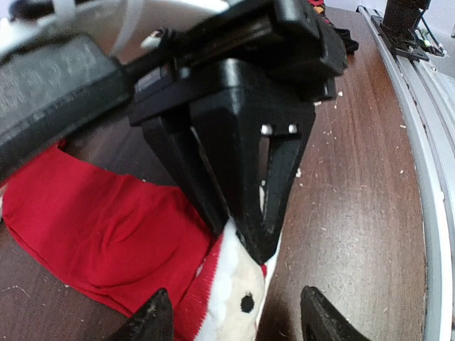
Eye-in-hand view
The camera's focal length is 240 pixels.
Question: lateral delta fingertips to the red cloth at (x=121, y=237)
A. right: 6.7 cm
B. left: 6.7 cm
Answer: B

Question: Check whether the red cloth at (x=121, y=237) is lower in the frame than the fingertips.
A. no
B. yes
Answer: A

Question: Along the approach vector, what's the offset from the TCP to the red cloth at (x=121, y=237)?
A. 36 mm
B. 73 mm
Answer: A

